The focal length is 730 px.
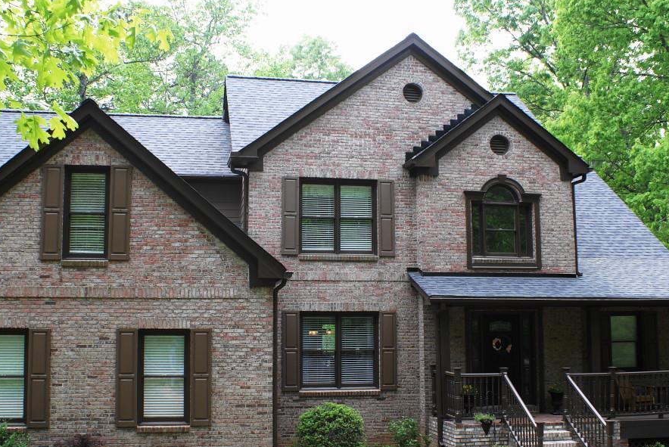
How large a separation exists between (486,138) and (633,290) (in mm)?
4692

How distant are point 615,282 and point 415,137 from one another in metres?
5.64

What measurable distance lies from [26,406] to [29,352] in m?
0.93

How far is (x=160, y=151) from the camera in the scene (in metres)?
17.7

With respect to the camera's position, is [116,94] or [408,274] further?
[116,94]

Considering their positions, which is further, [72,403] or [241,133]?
[241,133]

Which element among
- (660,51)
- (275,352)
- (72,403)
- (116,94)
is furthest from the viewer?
(116,94)

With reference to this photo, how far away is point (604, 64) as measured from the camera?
25435 millimetres

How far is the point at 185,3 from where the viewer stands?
119 feet

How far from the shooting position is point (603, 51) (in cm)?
2606

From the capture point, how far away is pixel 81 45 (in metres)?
9.17

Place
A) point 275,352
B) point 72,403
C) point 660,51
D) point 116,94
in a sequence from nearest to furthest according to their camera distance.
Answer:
1. point 72,403
2. point 275,352
3. point 660,51
4. point 116,94

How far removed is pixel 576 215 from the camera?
64.6 ft

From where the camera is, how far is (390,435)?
1549cm

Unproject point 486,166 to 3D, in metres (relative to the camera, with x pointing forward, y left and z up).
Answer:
(16.74, -3.47, 1.28)

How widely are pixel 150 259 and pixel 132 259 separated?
32 cm

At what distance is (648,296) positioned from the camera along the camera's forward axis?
15989 millimetres

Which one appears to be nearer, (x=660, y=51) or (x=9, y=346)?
(x=9, y=346)

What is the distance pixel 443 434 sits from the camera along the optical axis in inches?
580

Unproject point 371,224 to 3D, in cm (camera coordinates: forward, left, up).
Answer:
(1647, -82, -2)

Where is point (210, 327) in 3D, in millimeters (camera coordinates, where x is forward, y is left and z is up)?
(13033, 2244, -1869)

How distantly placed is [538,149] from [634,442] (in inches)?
266

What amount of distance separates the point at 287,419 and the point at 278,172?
17.5 feet
